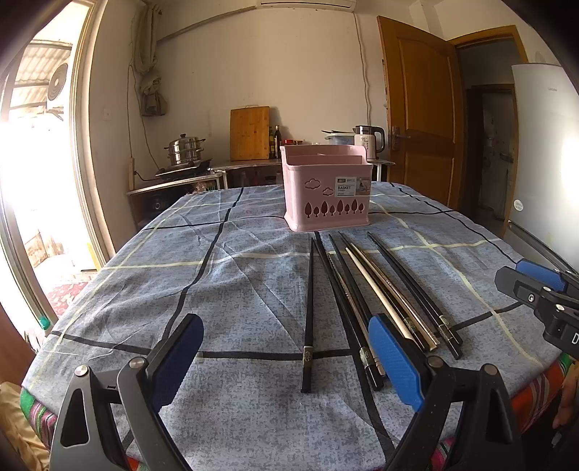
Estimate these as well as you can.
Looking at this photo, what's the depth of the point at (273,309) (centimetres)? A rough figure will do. Maybe 21 centimetres.
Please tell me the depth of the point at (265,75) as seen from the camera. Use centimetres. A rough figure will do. The point at (265,75) sits about 134 centimetres away.
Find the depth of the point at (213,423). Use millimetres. 107 millimetres from the camera.
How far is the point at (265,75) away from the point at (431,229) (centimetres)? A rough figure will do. I'd say 175 centimetres.
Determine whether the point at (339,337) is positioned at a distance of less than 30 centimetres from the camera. yes
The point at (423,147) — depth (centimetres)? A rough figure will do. 130 centimetres or so.
